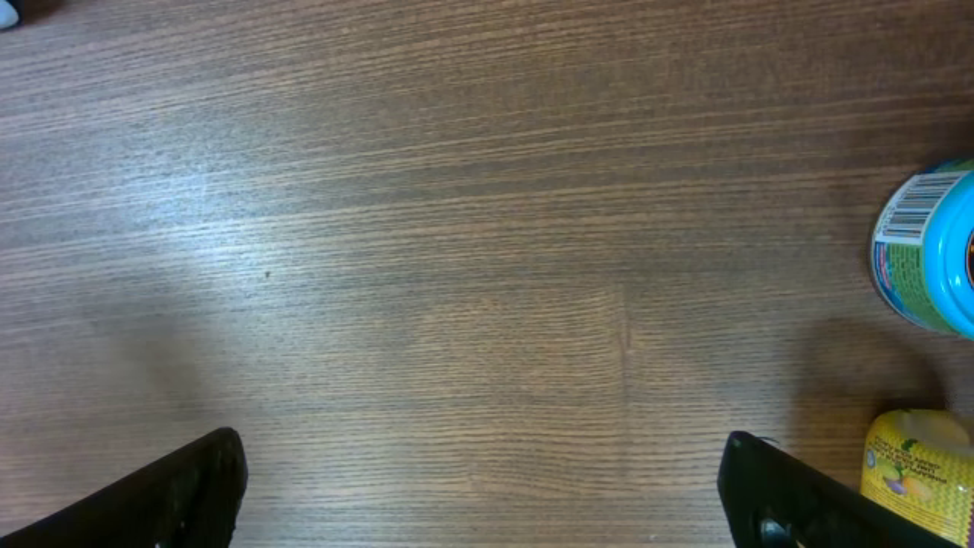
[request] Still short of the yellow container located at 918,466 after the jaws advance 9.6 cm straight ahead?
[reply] No.
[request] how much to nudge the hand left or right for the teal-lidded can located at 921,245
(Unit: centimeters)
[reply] 16.0 right
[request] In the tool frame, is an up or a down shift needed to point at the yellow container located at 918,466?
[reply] down
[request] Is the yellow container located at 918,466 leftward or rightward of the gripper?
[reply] right
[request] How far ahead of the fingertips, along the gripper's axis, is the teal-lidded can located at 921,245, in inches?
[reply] 3.8
